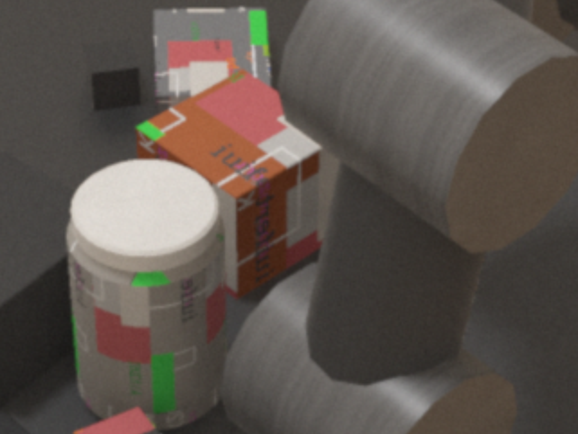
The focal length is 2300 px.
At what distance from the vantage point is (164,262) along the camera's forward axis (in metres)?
1.196

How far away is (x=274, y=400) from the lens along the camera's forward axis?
3.704 feet

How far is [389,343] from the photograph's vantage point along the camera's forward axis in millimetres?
1088

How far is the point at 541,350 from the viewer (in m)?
1.331

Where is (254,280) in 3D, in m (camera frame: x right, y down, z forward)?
(-0.020, 0.037, 1.363)

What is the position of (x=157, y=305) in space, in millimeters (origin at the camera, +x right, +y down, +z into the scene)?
(-69, 46, 1210)

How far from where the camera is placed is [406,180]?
1018mm

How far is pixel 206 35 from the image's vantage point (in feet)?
4.956

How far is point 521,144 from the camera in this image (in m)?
1.021

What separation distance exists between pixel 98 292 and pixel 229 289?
16.0 centimetres

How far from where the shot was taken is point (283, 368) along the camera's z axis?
1.127m
